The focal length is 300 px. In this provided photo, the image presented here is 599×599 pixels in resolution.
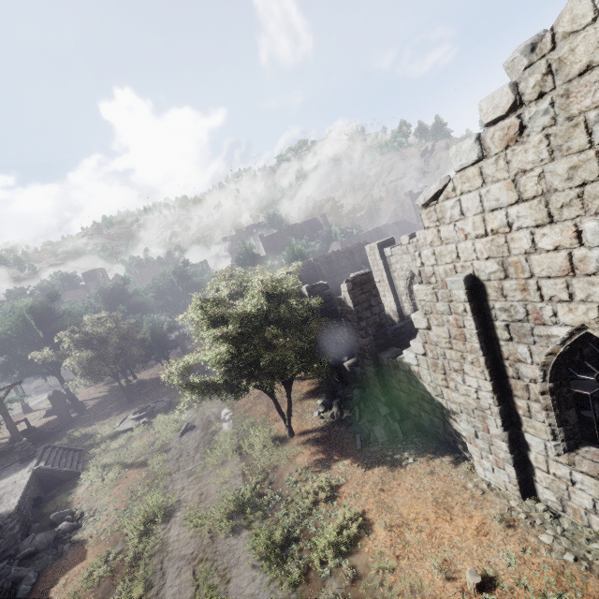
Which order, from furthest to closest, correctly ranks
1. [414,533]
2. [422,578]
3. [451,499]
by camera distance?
1. [451,499]
2. [414,533]
3. [422,578]

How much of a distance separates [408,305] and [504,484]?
34.7 feet

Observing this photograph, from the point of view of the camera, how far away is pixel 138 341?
3044 centimetres

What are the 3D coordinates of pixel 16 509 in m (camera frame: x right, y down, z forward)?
(-12.44, 9.23, 13.16)

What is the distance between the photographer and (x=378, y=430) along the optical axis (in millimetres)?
11812

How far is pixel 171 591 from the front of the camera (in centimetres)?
848

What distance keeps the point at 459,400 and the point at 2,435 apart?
43982 mm

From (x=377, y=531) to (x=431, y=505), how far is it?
1637mm

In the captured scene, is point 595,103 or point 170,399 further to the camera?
point 170,399

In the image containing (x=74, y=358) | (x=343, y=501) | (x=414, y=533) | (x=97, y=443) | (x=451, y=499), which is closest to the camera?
(x=414, y=533)

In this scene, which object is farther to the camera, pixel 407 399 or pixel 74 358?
pixel 74 358

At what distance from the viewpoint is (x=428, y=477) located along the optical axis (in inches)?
359

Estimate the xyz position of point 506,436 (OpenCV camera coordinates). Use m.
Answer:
(4.96, 3.28, 7.17)

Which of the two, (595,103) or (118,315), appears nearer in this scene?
(595,103)

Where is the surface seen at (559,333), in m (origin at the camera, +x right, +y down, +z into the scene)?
(4.83, 0.63, 5.57)

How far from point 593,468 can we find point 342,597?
6009 millimetres

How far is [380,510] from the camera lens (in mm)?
8633

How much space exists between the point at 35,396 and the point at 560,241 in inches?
2435

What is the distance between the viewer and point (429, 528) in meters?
7.68

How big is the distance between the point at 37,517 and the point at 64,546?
4.59 meters

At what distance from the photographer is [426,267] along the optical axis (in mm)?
7871

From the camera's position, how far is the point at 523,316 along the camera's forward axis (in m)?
6.05

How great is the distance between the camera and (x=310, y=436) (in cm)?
1343
